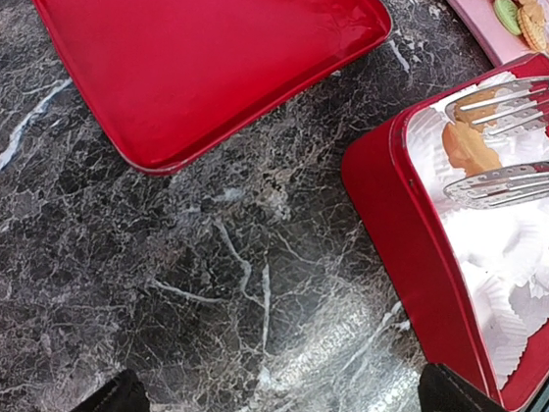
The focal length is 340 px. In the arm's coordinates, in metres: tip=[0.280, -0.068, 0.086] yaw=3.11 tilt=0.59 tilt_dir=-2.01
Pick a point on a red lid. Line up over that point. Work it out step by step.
Red lid: pixel (174, 59)
Going straight down, the gripper lands at: (246, 334)
Error right in the image ≈ -0.041 m
Error up in the image ≈ 0.146 m
Image right, in the arm's axes = (cos(yaw), sin(yaw)) = (cos(3.11), sin(3.11)) = (-1.000, 0.032)
Image up, in the arm's axes = (-sin(yaw), cos(yaw)) = (-0.032, -1.000)
Move = error right * image right + error up * image up = -0.041 * (-1.000, 0.032) + 0.146 * (-0.032, -1.000) = (0.036, -0.147) m
Target = tip + move = (0.280, -0.068) + (0.036, -0.147) = (0.316, -0.215) m
Length of the move = sqrt(0.036^2 + (-0.147)^2) = 0.151 m
Lined up before the move (within 0.02 m)? 0.151 >= 0.02, so no
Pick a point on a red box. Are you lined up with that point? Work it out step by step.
Red box: pixel (395, 208)
Going straight down, the gripper lands at: (246, 334)
Error right in the image ≈ 0.063 m
Error up in the image ≈ 0.061 m
Image right, in the arm's axes = (cos(yaw), sin(yaw)) = (cos(3.11), sin(3.11)) = (-1.000, 0.032)
Image up, in the arm's axes = (-sin(yaw), cos(yaw)) = (-0.032, -1.000)
Move = error right * image right + error up * image up = 0.063 * (-1.000, 0.032) + 0.061 * (-0.032, -1.000) = (-0.065, -0.059) m
Target = tip + move = (0.280, -0.068) + (-0.065, -0.059) = (0.215, -0.127) m
Length of the move = sqrt((-0.065)^2 + (-0.059)^2) = 0.088 m
Lined up (within 0.02 m)? 0.088 >= 0.02, so no
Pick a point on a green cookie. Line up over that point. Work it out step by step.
Green cookie: pixel (506, 10)
Going straight down, the gripper lands at: (246, 334)
Error right in the image ≈ 0.247 m
Error up in the image ≈ 0.264 m
Image right, in the arm's axes = (cos(yaw), sin(yaw)) = (cos(3.11), sin(3.11)) = (-1.000, 0.032)
Image up, in the arm's axes = (-sin(yaw), cos(yaw)) = (-0.032, -1.000)
Move = error right * image right + error up * image up = 0.247 * (-1.000, 0.032) + 0.264 * (-0.032, -1.000) = (-0.255, -0.256) m
Target = tip + move = (0.280, -0.068) + (-0.255, -0.256) = (0.025, -0.324) m
Length of the move = sqrt((-0.255)^2 + (-0.256)^2) = 0.361 m
Lined up before the move (within 0.02 m)? 0.361 >= 0.02, so no
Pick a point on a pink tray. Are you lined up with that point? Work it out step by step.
Pink tray: pixel (502, 46)
Going straight down, the gripper lands at: (246, 334)
Error right in the image ≈ 0.228 m
Error up in the image ≈ 0.217 m
Image right, in the arm's axes = (cos(yaw), sin(yaw)) = (cos(3.11), sin(3.11)) = (-1.000, 0.032)
Image up, in the arm's axes = (-sin(yaw), cos(yaw)) = (-0.032, -1.000)
Move = error right * image right + error up * image up = 0.228 * (-1.000, 0.032) + 0.217 * (-0.032, -1.000) = (-0.235, -0.210) m
Target = tip + move = (0.280, -0.068) + (-0.235, -0.210) = (0.045, -0.278) m
Length of the move = sqrt((-0.235)^2 + (-0.210)^2) = 0.315 m
Lined up (within 0.02 m)? 0.315 >= 0.02, so no
